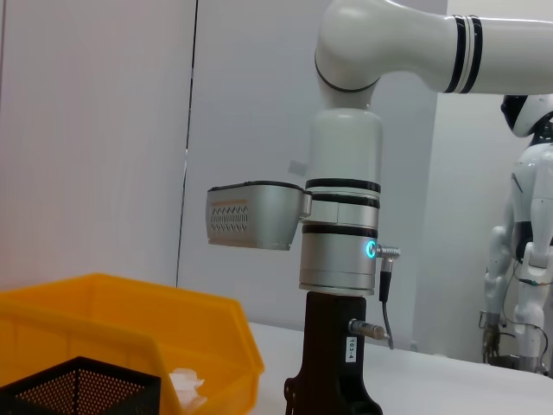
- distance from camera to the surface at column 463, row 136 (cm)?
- 249 centimetres
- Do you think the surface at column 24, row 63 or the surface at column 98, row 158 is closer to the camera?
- the surface at column 24, row 63
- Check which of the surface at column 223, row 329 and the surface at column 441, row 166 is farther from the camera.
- the surface at column 441, row 166
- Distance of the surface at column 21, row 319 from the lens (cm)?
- 46 centimetres
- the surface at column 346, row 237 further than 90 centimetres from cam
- no
